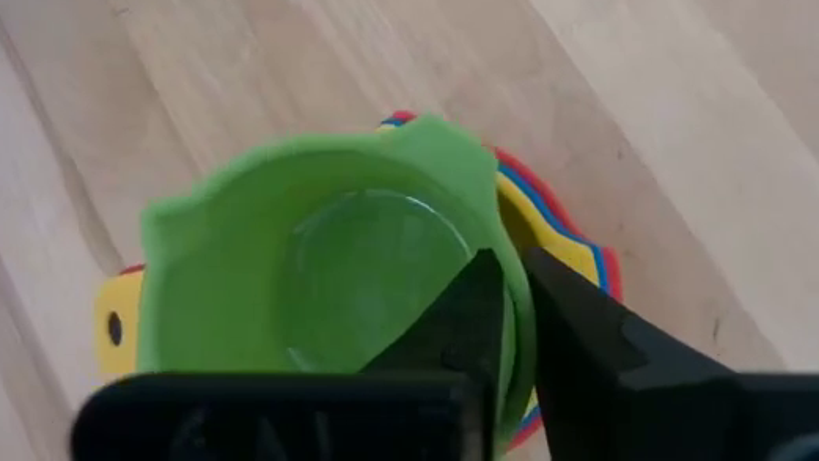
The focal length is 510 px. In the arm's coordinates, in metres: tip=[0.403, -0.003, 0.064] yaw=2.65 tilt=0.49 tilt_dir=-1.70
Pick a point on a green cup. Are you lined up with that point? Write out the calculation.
Green cup: pixel (307, 250)
Spot straight below the gripper: (524, 254)
Offset right in the image: about -0.048 m
Offset up in the image: about 0.004 m
Image right, in the arm's axes = (cos(yaw), sin(yaw)) = (cos(2.65), sin(2.65)) = (-0.882, 0.472)
Image up, in the arm's axes = (-sin(yaw), cos(yaw)) = (-0.472, -0.882)
Move = offset right * image right + offset up * image up = -0.048 * (-0.882, 0.472) + 0.004 * (-0.472, -0.882) = (0.040, -0.026) m
Target = tip + move = (0.403, -0.003) + (0.040, -0.026) = (0.443, -0.029) m
Length of the move = sqrt(0.040^2 + (-0.026)^2) = 0.048 m
Lined up (within 0.02 m)? 0.048 >= 0.02, so no
